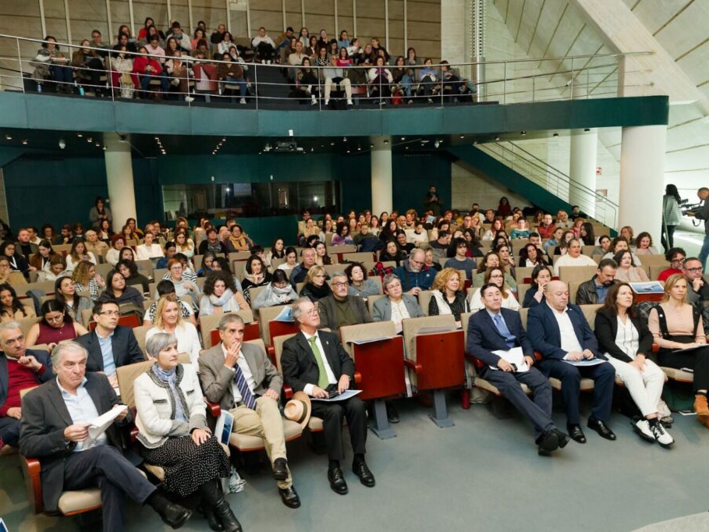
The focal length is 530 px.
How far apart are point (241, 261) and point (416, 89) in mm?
6997

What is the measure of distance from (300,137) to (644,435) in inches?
374

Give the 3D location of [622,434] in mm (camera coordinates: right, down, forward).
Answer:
(2115, 1329, 4199)

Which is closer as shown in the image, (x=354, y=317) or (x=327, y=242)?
(x=354, y=317)

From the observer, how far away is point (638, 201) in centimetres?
1106

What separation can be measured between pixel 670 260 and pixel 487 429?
155 inches

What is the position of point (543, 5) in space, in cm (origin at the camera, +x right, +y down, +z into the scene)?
(493, -682, 1387)

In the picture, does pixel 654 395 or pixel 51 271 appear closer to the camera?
pixel 654 395

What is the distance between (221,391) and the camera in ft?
11.9

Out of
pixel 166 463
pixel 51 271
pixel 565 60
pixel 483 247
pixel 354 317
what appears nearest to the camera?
pixel 166 463

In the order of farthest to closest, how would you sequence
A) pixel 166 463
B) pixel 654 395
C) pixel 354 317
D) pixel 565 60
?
1. pixel 565 60
2. pixel 354 317
3. pixel 654 395
4. pixel 166 463

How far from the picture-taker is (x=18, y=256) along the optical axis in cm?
817

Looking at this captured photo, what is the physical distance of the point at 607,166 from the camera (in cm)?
1884

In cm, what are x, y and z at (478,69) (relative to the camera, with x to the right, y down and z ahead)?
(365, -577, 1559)

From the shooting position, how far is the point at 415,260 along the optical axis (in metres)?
6.73

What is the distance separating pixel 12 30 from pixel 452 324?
15886mm

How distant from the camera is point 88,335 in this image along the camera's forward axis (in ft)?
13.8

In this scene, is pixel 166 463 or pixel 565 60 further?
pixel 565 60

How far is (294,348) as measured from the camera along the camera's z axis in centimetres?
406

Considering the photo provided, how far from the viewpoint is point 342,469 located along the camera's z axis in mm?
3767

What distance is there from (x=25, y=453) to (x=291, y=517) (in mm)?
1535

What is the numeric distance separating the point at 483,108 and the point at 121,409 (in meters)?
10.3

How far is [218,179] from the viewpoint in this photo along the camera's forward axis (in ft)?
52.6
